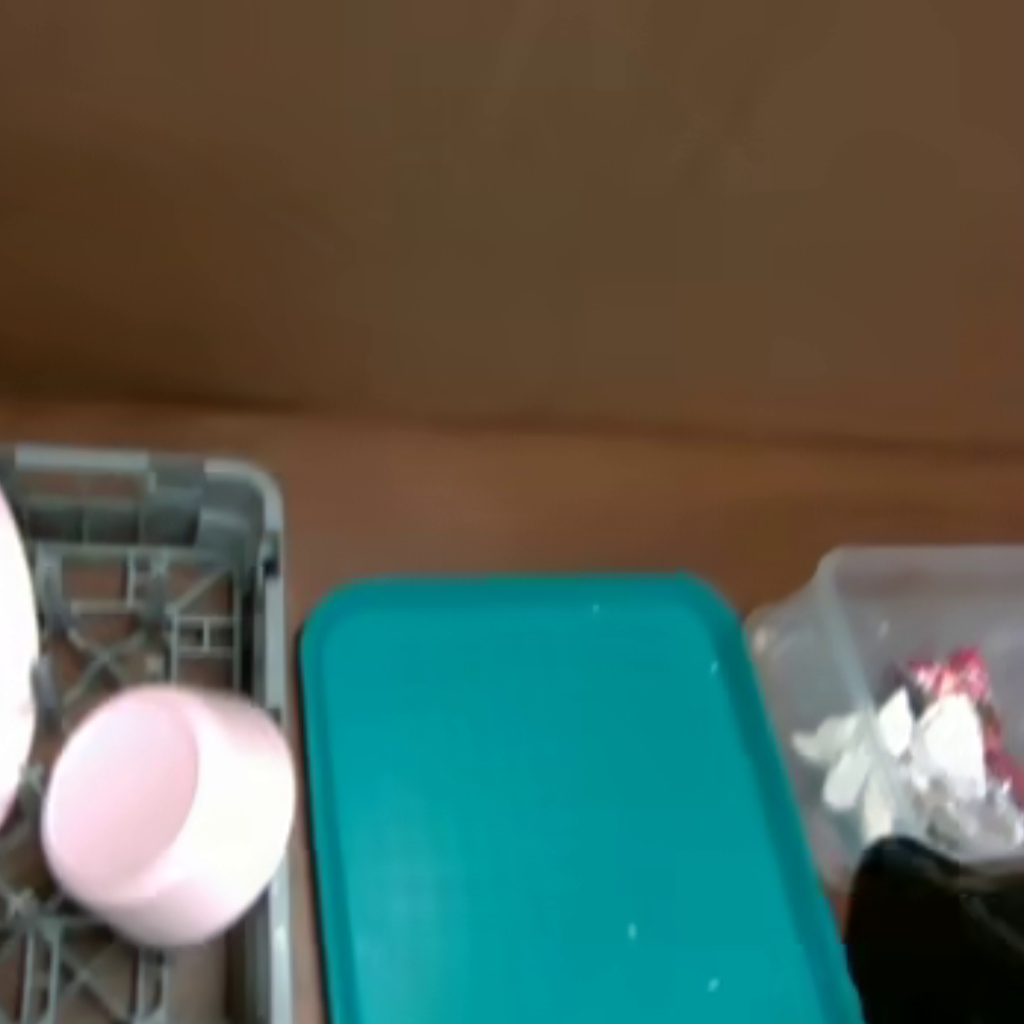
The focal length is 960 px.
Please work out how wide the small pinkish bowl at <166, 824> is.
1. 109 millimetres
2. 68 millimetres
1.
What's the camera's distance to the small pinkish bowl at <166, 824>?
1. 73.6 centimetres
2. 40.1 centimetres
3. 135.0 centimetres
2.
